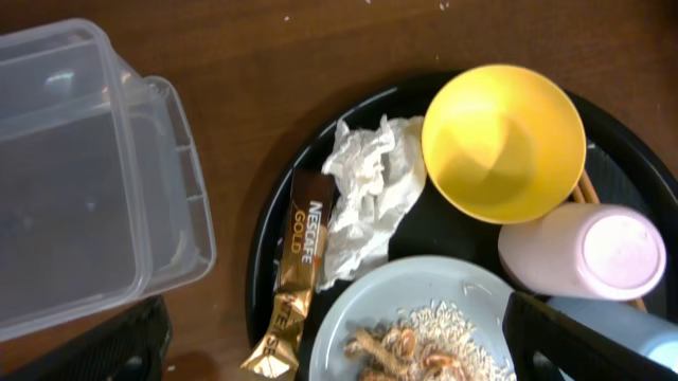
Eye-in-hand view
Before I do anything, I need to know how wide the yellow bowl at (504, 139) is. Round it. 12 centimeters
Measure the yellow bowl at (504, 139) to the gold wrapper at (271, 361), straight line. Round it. 26 centimeters
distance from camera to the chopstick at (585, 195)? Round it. 29 centimeters
